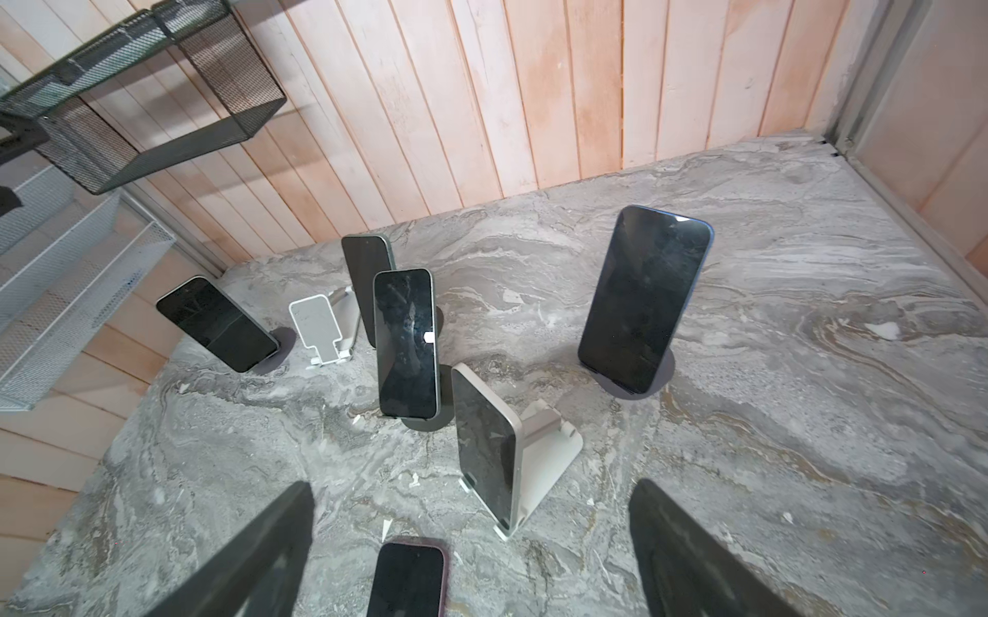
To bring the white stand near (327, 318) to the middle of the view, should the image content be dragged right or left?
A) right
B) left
A
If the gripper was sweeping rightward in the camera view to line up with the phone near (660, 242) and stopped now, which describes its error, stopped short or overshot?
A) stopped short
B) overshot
A
